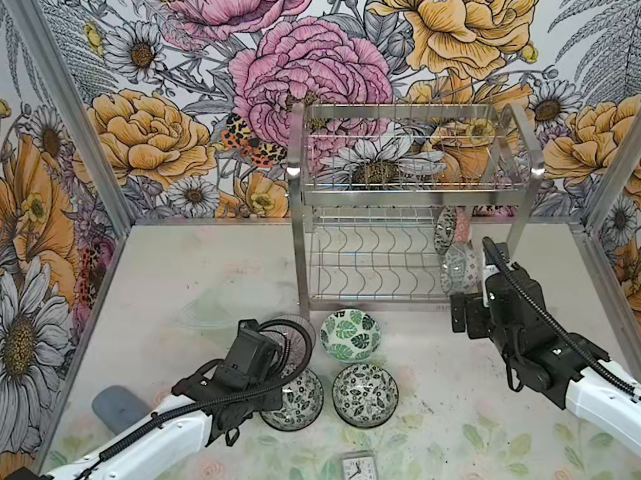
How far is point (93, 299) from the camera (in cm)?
111.1
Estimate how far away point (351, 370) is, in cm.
89.2
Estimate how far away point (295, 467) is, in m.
0.85
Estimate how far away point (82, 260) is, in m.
1.07
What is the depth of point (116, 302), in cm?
107.3
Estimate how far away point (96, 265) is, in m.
1.13
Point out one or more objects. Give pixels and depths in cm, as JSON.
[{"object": "green leaf print bowl", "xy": [346, 336], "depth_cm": 100.6}, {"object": "black white patterned bowl", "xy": [364, 395], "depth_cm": 90.5}, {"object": "small square alarm clock", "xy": [358, 468], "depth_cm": 83.2}]
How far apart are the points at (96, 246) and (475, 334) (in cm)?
87.0
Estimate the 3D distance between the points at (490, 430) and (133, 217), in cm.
97.4
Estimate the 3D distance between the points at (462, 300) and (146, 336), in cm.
64.7
